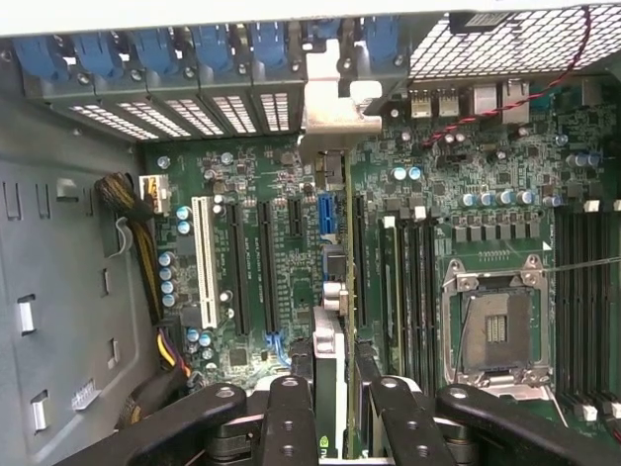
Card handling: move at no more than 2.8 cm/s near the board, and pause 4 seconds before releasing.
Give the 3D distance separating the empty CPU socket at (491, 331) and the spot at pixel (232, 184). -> 207 millimetres
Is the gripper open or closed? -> The gripper is closed on a card held between its fingers.
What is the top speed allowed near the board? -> The top speed allowed near the board is 2.8 cm/s.
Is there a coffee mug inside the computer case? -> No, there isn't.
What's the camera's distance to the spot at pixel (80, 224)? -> 184 millimetres
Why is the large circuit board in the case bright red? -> The large circuit board isn't red; it is green.
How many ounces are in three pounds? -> There are 48 ounces in three pounds.
